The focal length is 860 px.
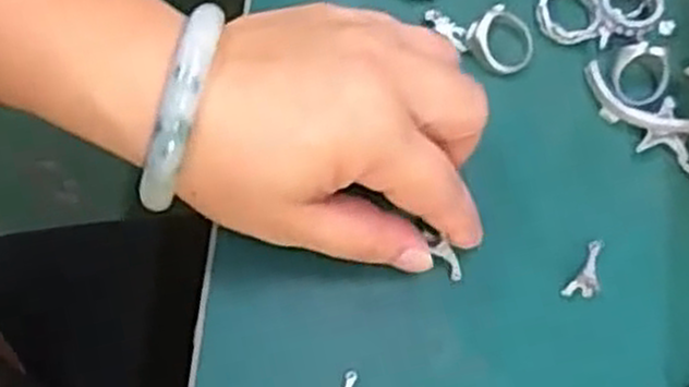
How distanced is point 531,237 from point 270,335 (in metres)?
0.101

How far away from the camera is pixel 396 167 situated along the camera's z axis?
262 mm

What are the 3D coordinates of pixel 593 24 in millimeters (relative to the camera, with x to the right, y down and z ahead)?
(95, -65, 347)

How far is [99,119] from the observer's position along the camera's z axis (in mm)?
259

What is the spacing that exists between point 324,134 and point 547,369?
123 mm

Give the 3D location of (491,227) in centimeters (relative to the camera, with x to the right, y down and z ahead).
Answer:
(5.3, 1.2, 31.8)

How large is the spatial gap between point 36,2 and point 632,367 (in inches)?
9.29

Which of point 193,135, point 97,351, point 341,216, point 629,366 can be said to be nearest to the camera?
point 193,135

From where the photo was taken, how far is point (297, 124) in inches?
9.91

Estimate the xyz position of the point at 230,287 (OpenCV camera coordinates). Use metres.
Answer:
(-0.040, 0.033, 0.298)

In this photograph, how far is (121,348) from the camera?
48.1 cm

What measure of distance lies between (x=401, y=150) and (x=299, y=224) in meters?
0.042

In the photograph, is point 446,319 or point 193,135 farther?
point 446,319

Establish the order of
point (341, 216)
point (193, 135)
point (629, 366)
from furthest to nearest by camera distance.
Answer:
point (629, 366), point (341, 216), point (193, 135)

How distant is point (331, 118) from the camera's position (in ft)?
0.822

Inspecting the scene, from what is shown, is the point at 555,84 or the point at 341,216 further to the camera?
the point at 555,84

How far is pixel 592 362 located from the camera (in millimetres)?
310

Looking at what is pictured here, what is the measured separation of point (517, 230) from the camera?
0.320 metres

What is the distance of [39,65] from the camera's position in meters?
0.256

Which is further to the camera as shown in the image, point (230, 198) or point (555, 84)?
point (555, 84)

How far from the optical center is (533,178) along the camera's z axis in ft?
1.072

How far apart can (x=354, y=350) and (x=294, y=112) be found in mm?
94
